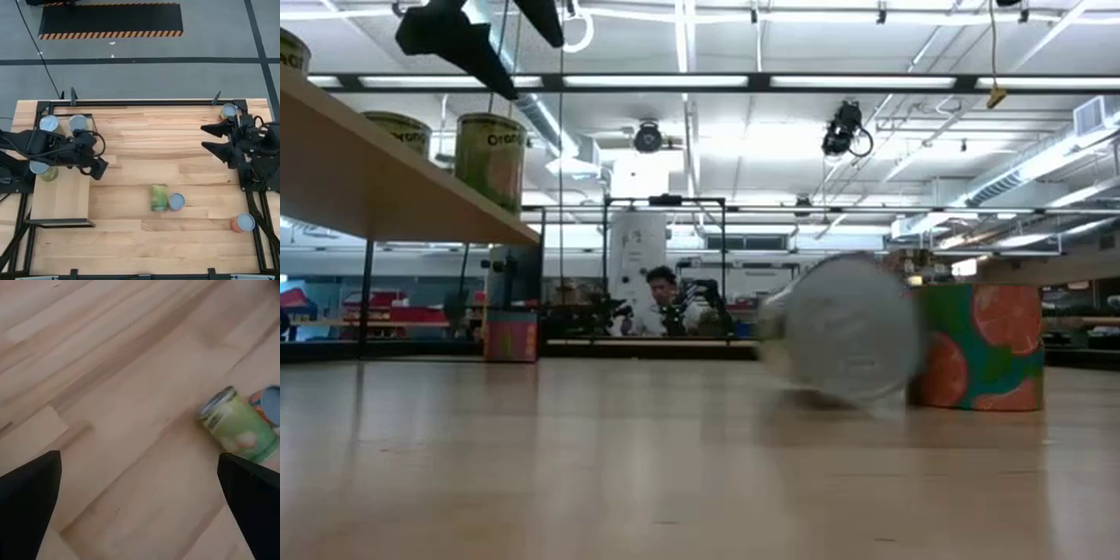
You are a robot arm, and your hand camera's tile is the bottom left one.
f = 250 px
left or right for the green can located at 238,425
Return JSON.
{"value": "right"}

